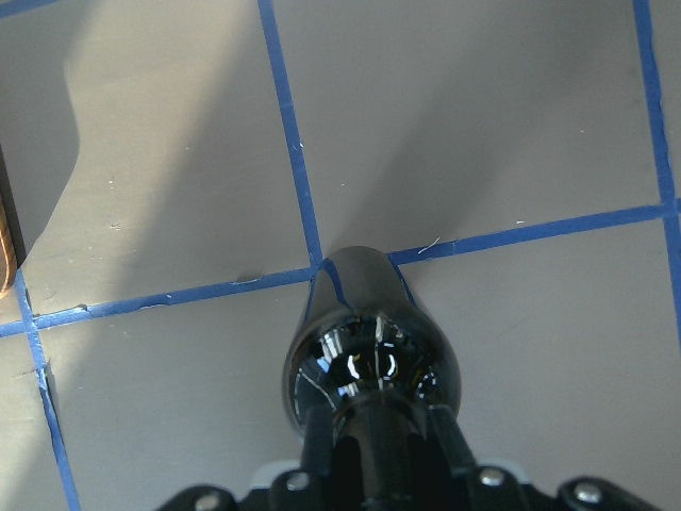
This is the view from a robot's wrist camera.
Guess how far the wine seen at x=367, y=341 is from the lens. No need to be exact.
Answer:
Looks like 18 cm.
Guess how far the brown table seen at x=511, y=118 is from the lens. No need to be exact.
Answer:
Looks like 33 cm.
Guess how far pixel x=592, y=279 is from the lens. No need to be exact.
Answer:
Looks like 34 cm.
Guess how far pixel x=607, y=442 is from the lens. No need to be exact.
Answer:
Looks like 35 cm.
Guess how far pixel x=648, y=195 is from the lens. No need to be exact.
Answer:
Looks like 33 cm.
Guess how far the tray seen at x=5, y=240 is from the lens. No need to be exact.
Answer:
Looks like 38 cm.
